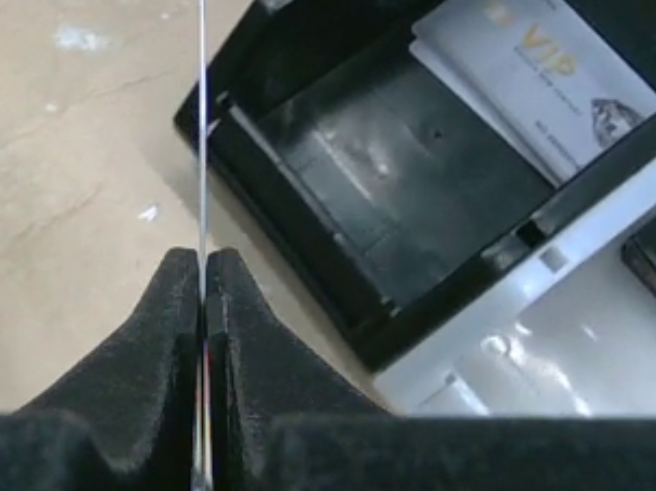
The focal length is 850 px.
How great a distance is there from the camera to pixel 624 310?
0.342m

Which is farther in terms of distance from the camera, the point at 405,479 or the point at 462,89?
the point at 462,89

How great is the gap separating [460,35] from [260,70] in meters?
0.097

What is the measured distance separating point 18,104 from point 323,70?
0.130 metres

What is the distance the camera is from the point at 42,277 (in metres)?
0.327

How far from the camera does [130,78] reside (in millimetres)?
353

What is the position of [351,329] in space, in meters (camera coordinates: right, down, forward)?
(0.007, 0.029, 0.300)

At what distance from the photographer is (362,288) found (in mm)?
294

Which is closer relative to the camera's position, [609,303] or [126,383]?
[126,383]

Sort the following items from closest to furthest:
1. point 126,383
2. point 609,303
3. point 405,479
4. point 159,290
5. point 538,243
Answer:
point 405,479
point 126,383
point 159,290
point 538,243
point 609,303

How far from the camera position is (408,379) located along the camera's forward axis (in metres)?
0.291

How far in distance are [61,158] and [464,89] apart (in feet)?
0.557

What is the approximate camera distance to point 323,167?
348 millimetres

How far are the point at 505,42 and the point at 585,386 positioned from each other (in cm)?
14.0

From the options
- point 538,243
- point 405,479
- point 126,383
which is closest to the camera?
point 405,479

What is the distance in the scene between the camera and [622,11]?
13.65 inches

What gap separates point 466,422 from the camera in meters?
0.036

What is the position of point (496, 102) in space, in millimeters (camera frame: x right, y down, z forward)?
(68, -58, 354)

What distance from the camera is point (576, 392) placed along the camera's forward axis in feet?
1.091

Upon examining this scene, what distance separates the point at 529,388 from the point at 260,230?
0.116 m

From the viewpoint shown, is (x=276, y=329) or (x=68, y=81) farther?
(x=68, y=81)

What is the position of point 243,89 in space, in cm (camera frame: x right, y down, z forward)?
(-3.2, -5.8, 31.4)

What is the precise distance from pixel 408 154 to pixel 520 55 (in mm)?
63
